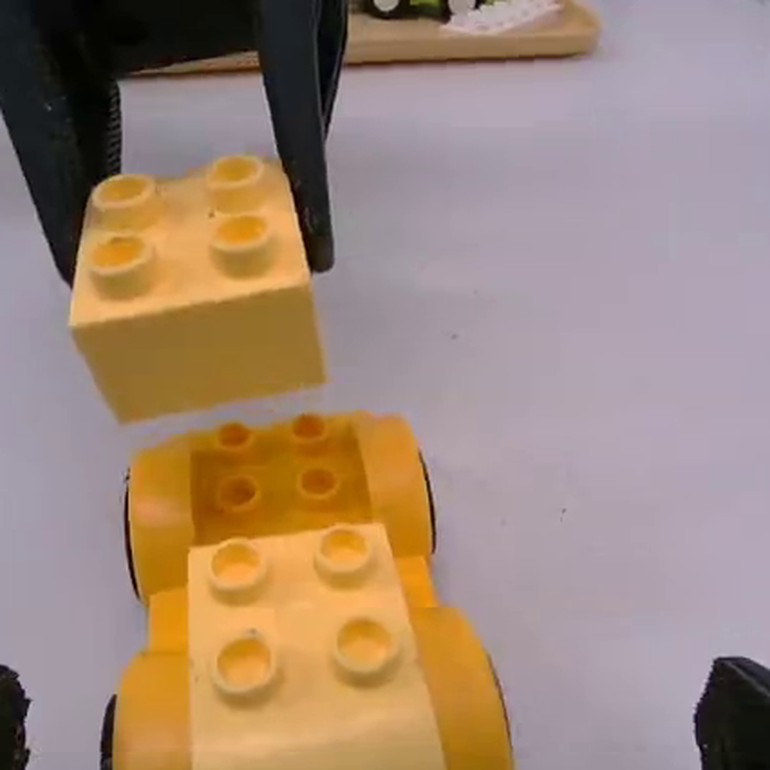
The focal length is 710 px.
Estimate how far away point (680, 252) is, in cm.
25.7
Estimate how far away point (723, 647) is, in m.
0.143
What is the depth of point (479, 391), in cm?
20.0
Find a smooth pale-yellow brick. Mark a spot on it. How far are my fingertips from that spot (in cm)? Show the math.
Where the fingertips would meet: pixel (367, 702), depth ≈ 9.5 cm
Smooth pale-yellow brick: pixel (217, 344), depth ≈ 9.6 cm
Ahead = object depth - fingertip depth = 9.6 - 9.5 = 0.1 cm
Right of the fingertips ≈ -2.0 cm
Down from the fingertips ≈ -4.8 cm
Distance = √(ahead² + right² + down²) = √(0.1² + (-2.0)² + (-4.8)²) = 5.2 cm
